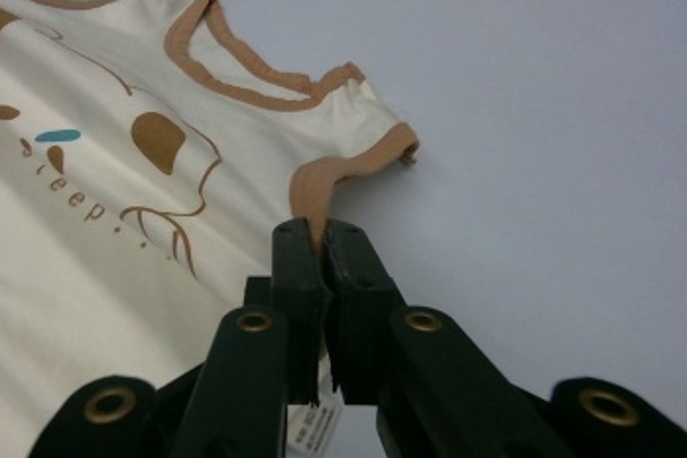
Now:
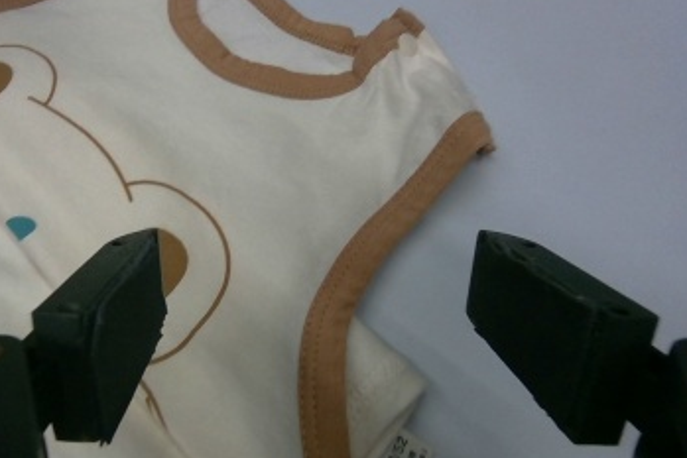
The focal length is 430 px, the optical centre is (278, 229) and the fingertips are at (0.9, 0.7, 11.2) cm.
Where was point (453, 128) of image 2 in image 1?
[391, 131]
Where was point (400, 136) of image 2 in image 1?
[351, 134]
